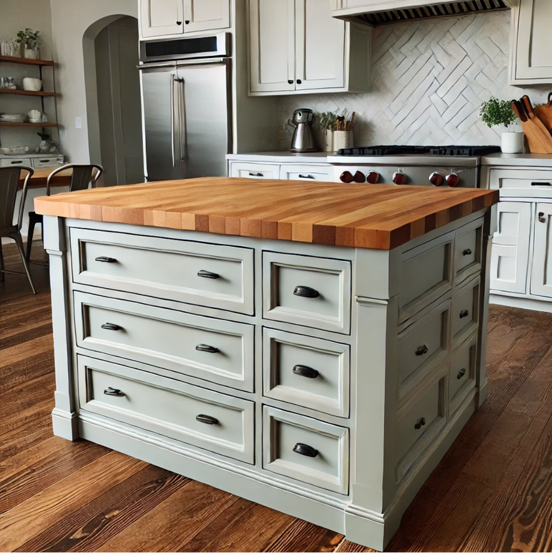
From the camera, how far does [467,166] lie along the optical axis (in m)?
3.60

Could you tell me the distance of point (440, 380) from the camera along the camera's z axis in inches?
75.2

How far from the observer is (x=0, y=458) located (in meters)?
1.97

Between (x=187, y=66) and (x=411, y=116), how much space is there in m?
1.79

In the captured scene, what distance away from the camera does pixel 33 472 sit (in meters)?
1.88

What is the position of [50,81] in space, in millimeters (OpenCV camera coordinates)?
(-2507, -2171, 6727)

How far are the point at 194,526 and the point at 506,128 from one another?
3.56m

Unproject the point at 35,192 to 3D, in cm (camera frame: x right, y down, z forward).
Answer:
(-240, -84, 606)

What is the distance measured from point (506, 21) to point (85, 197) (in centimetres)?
327

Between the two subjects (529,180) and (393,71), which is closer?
(529,180)

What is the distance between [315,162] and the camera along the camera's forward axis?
4.23m

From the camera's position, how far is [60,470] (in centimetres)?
190

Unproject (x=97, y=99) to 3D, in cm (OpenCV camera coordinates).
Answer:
(-198, -197, 672)

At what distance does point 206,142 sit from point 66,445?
324cm

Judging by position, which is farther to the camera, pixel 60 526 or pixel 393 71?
pixel 393 71

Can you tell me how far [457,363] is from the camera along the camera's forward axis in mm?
2051

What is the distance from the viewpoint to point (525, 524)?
1600 millimetres

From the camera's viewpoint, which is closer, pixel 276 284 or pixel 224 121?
pixel 276 284

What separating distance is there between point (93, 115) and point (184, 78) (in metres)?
2.25

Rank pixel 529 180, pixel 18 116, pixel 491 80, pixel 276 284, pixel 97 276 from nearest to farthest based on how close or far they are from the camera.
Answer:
pixel 276 284 → pixel 97 276 → pixel 529 180 → pixel 491 80 → pixel 18 116

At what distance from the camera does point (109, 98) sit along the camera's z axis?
6.93 metres

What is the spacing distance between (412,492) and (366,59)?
3.59 meters

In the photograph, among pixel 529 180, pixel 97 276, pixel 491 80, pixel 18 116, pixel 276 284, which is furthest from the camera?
pixel 18 116
